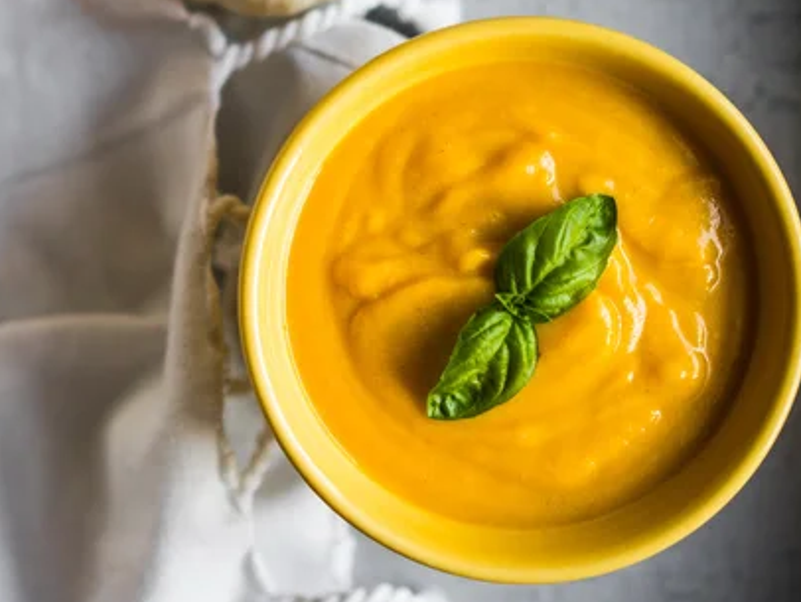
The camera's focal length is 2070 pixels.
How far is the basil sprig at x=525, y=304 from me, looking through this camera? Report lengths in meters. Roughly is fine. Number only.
0.47

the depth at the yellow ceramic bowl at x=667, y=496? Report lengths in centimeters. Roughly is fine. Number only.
49

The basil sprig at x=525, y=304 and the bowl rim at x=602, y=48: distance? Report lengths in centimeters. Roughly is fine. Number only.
7

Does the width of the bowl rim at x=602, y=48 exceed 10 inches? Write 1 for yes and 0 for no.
0

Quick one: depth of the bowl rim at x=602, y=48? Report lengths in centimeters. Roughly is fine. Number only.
49

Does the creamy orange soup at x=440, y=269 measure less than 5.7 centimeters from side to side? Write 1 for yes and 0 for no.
0

